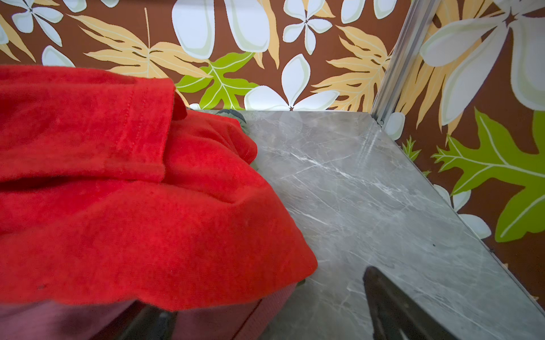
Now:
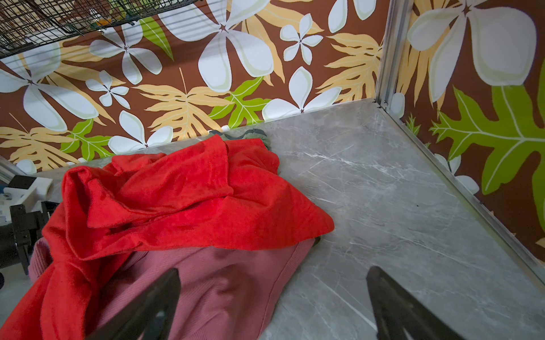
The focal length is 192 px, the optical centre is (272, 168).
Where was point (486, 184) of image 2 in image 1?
[502, 229]
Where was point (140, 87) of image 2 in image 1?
[81, 19]
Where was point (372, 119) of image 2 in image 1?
[371, 132]
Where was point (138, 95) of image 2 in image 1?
[77, 30]
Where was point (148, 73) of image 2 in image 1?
[98, 2]
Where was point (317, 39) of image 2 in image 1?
[325, 26]
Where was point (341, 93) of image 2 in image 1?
[337, 98]
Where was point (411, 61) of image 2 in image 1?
[420, 78]
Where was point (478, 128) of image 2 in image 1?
[504, 161]
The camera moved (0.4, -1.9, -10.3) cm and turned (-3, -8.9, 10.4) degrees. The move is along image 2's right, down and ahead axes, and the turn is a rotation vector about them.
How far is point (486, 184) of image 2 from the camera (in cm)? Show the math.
In image 1: (502, 229)
Lens distortion: small
With the camera's turn undone = (502, 229) rotated by (3, 8.9, -10.4) degrees = (598, 176)
Shift in x = 598 - 486 = 112 px
Pixels from centre = 598 - 272 = 326 px
Depth = (focal length × move right - pixels from centre × move ahead) / shift = (192 × 0.4 - 326 × (-10.3)) / 112 = (76.8 - (-3357.8)) / 112 = 3434.6 / 112 = 30.7 cm
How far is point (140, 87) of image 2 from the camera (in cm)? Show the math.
In image 1: (81, 19)
Lens distortion: small, but non-square pixels can throw off triangulation
Depth ≈ 50.1 cm
